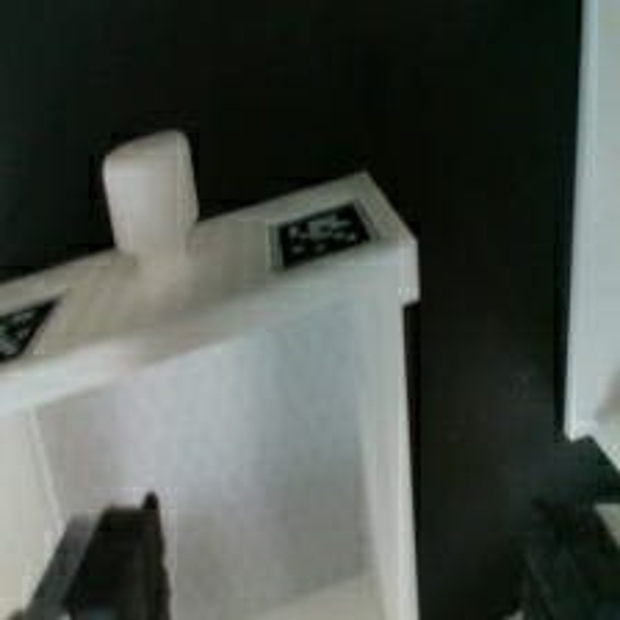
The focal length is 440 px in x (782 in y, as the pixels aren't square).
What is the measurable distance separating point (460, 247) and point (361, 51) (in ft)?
0.158

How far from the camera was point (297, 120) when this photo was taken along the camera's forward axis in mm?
126

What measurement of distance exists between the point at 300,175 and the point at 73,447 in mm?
83

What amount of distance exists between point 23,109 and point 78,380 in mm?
56

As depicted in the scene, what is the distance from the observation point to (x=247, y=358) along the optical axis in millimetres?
136

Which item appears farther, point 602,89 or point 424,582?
point 424,582

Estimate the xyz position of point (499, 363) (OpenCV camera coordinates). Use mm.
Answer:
(64, 11, 151)

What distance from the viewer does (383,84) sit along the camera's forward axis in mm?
128

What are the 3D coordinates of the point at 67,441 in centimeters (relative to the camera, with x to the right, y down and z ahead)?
(-7.5, 2.3, 13.3)

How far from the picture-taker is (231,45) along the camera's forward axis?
0.120 m

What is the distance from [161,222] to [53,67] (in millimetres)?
45

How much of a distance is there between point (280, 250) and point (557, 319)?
0.104 metres

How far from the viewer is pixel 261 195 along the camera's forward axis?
0.129m

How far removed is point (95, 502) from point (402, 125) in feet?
0.378

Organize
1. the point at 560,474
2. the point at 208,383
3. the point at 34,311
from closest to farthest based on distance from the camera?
the point at 34,311 < the point at 208,383 < the point at 560,474

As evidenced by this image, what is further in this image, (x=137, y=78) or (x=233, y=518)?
(x=233, y=518)

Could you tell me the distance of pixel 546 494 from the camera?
164 millimetres

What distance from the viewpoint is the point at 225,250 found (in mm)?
109

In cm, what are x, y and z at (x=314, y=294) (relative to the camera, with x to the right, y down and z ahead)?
(0.0, -0.1, 9.1)

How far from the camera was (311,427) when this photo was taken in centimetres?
14.4

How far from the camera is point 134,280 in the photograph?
107 millimetres

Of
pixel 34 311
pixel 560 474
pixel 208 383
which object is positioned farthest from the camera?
pixel 560 474

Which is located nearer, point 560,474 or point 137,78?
point 137,78
